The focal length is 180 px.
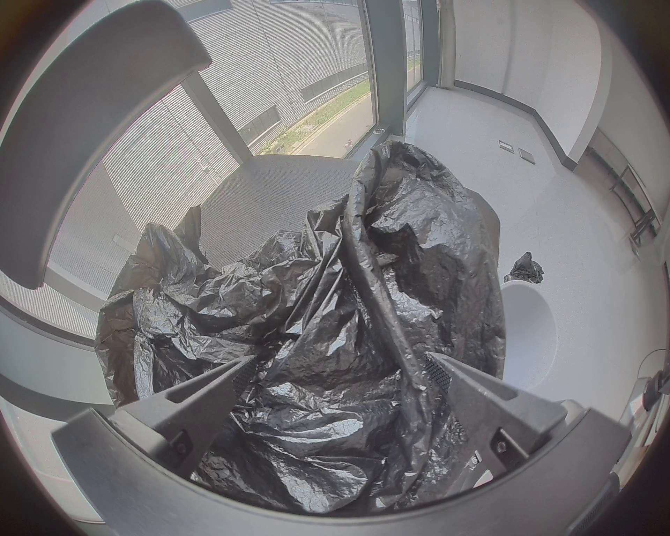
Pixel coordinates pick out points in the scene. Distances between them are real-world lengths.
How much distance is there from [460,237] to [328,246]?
75mm

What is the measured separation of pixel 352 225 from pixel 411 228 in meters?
0.04

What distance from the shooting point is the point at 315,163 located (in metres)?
0.21

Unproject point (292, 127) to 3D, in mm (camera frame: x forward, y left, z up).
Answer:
(482, 136, 455)

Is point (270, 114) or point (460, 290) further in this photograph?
point (270, 114)

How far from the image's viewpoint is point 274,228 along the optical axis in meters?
0.17

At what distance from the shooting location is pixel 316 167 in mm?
200

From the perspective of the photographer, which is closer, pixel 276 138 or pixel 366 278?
pixel 366 278

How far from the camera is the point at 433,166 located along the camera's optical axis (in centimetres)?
11.9

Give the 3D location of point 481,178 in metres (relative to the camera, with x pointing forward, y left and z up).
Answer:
(0.685, -0.728, 0.448)

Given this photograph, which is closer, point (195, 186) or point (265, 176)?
point (265, 176)

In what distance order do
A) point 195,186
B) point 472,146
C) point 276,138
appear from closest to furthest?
1. point 195,186
2. point 276,138
3. point 472,146

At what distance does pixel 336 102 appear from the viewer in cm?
57.9

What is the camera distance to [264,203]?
188mm

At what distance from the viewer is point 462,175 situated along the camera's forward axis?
0.71 metres

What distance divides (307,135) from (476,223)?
0.67 metres

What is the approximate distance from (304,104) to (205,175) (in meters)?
0.46

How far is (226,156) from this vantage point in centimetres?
26.6

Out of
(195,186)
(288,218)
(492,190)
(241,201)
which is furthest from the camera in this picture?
(492,190)

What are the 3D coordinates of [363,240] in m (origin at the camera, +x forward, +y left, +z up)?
(0.096, -0.016, 0.015)

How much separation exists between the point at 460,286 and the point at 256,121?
564 millimetres

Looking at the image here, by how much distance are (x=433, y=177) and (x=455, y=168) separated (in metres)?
0.93

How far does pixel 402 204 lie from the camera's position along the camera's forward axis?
0.372 ft
